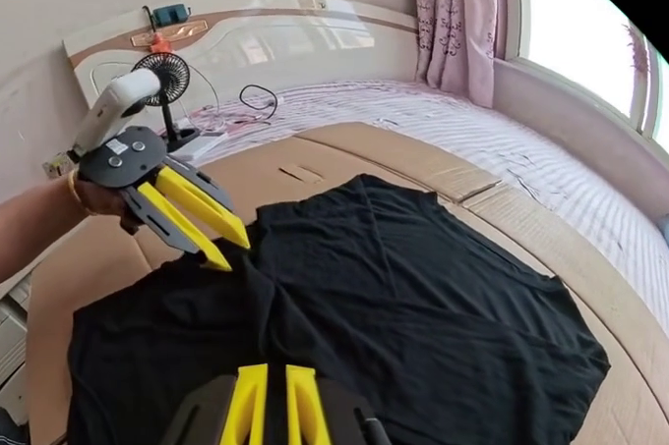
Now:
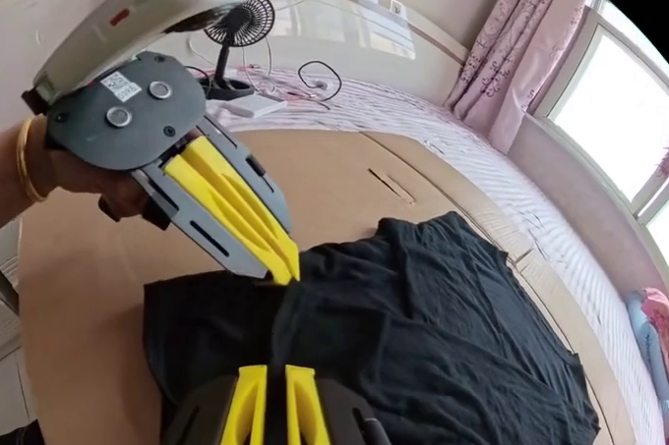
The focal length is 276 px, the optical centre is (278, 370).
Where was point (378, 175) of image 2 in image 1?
[286, 170]
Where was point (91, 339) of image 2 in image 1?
[52, 351]
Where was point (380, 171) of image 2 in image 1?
[290, 165]
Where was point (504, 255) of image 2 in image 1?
[433, 195]
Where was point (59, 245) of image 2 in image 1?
[46, 299]
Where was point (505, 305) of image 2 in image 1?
[414, 244]
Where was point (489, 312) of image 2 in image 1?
[374, 255]
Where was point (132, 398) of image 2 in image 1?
[64, 380]
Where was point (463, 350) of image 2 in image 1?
[312, 298]
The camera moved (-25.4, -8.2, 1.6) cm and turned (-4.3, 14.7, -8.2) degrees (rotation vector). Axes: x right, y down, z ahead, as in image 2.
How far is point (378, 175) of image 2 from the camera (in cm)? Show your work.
In image 1: (286, 170)
Lens distortion: too large to triangulate
Depth ≈ 48.1 cm
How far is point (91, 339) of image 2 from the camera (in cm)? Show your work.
In image 1: (52, 351)
Lens distortion: too large to triangulate
Depth ≈ 23.8 cm
